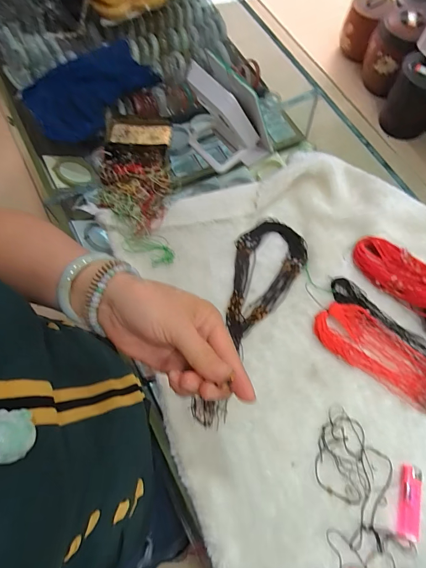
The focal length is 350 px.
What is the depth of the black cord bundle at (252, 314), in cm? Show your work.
Edges: (293, 229), (192, 416)
True size: about 31.1 cm
Size in pixels = sqrt((293 - 192)^2 + (416 - 229)^2) = 213 px
Distance from the camera = focal length * true size / size in pixels = 350 * 31.1 / 213 = 51.1 cm
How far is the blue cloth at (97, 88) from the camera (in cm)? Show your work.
Edges: (40, 130), (135, 59)
True size: about 22.4 cm
Size in pixels = sqrt((135 - 40)^2 + (130 - 59)^2) = 119 px
Distance from the camera = focal length * true size / size in pixels = 350 * 22.4 / 119 = 65.9 cm
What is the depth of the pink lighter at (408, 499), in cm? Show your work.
Edges: (413, 466), (406, 543)
True size: about 9.5 cm
Size in pixels = sqrt((413 - 406)^2 + (543 - 466)^2) = 77 px
Distance from the camera = focal length * true size / size in pixels = 350 * 9.5 / 77 = 43.2 cm
